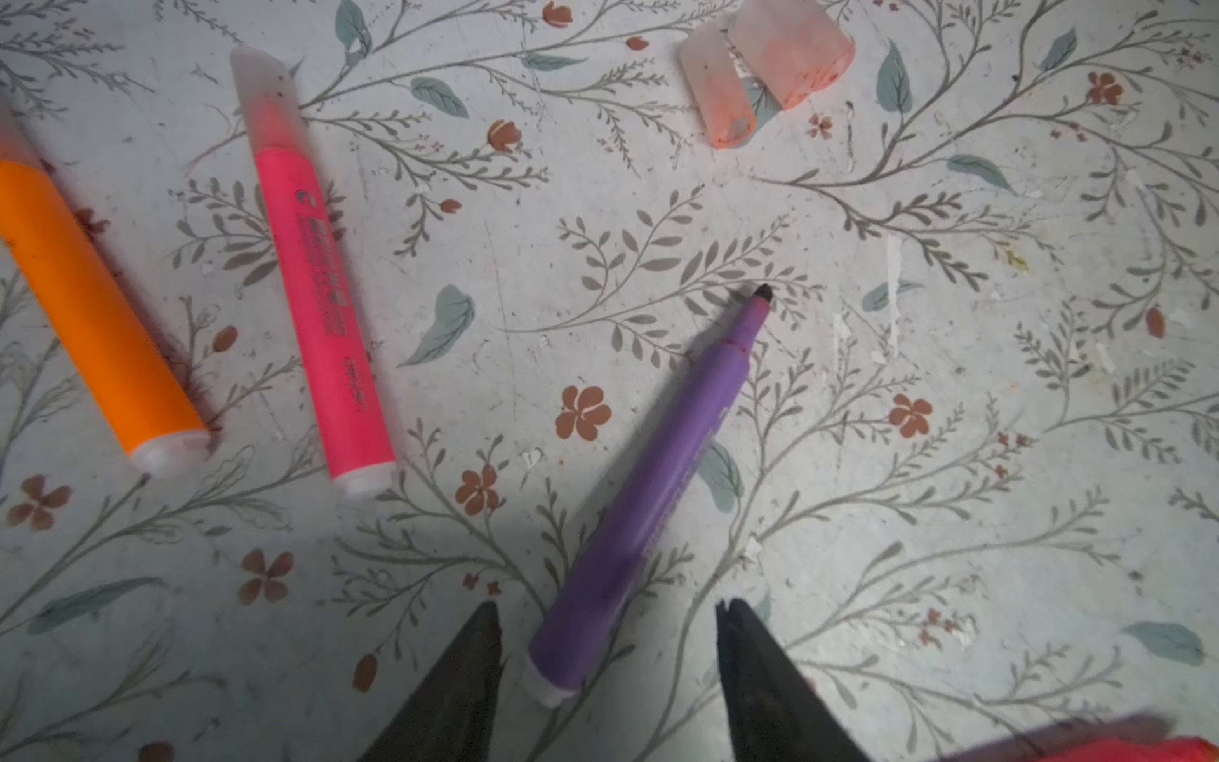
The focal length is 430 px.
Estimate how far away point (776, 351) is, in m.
0.138
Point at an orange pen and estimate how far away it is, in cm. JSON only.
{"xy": [150, 414], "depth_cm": 10.9}
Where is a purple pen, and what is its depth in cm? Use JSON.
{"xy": [569, 641], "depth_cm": 10.5}
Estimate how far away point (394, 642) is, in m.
0.112
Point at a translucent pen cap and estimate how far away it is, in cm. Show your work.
Position in the image: (260, 72)
Opposite edges: (242, 109), (296, 95)
Span in pixels = sqrt((296 - 242)^2 + (109 - 95)^2) = 56 px
Real span ≈ 1.7 cm
Distance from the camera = focal length * real span / span in pixels = 430 * 1.7 / 56 = 13.1 cm
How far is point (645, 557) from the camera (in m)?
0.115
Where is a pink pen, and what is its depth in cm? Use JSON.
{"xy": [357, 446], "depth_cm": 10.9}
